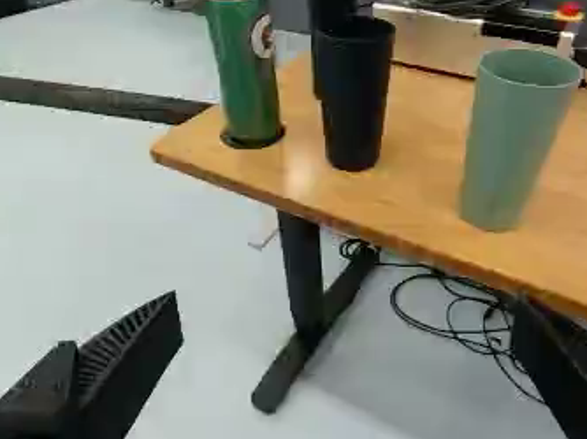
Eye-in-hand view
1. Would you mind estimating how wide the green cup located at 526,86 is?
7.4 centimetres
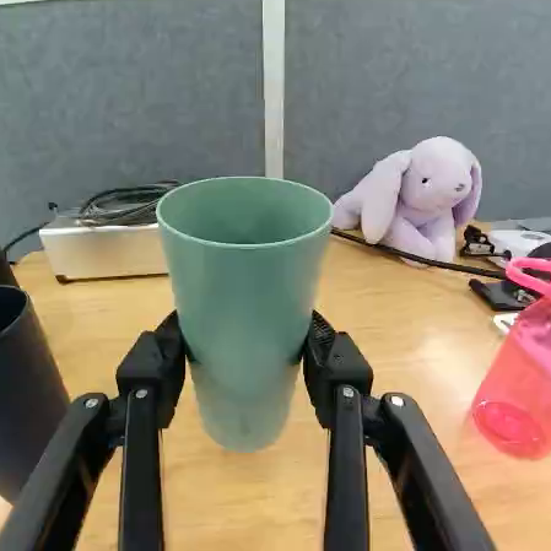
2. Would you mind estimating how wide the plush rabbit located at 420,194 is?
20.6 centimetres
